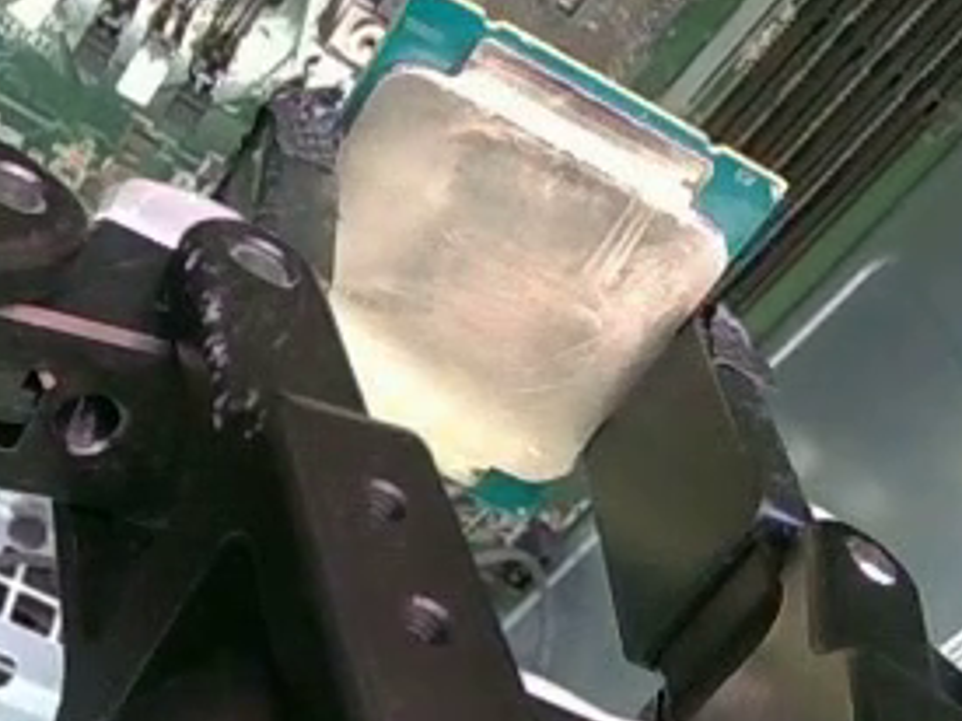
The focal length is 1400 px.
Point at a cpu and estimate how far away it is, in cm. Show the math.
Location: (529, 229)
Endpoints: (332, 163), (654, 347)
Size in pixels = √((654 - 332)² + (347 - 163)²) = 371 px
Actual size ≈ 4.0 cm
Depth = focal length · actual size / size in pixels = 1400 · 4.0 / 371 = 15.1 cm
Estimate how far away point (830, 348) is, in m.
0.30
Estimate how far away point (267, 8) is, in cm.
27.1
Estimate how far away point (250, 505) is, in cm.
8.7
